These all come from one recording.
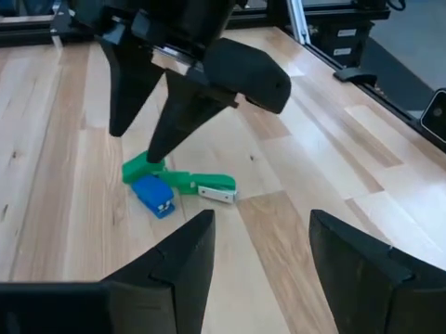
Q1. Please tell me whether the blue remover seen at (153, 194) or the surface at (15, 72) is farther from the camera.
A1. surface at (15, 72)

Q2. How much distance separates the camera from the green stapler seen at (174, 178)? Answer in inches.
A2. 10.0

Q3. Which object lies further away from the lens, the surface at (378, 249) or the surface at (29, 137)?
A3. surface at (29, 137)

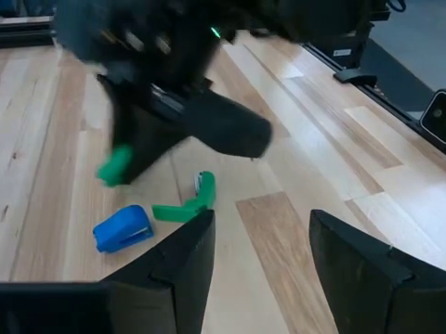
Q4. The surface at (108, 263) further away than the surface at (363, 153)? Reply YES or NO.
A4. NO

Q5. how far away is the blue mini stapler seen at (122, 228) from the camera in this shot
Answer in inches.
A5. 8.4

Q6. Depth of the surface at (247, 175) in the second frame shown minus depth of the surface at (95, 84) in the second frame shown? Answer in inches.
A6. -5.5

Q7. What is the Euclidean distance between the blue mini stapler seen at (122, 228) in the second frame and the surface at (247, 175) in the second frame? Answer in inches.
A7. 4.7

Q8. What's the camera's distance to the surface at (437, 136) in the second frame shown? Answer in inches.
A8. 12.0

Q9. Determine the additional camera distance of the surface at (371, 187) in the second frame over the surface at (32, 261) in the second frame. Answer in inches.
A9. 2.0

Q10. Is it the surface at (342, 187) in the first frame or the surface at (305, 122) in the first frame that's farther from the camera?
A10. surface at (305, 122) in the first frame

